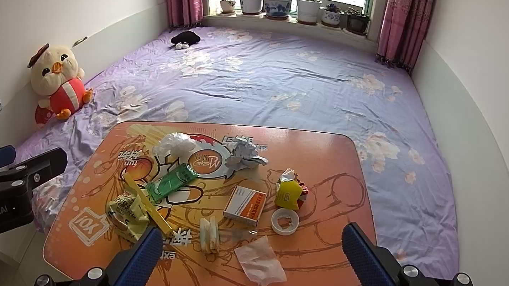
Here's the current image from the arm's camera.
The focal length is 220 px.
**Question:** What depth would a depth sensor at the camera report for the yellow carton? Use millimeters. Leave out the unit.
**Answer:** 308

**Question:** Which one is less deep in the scene, the white lid or the white plastic wad?
**Answer:** white lid

**Question:** How far is the yellow carton seen at (288,193) from the white plastic wad seen at (175,144)? Use millimeters. Leave out the unit.
**Answer:** 216

**Question:** width of the orange-white box? Use millimeters. Leave out the unit.
**Answer:** 51

**Question:** Work out which of the green wrapper and the yellow-green snack bag is closer to the camera.
**Answer:** yellow-green snack bag

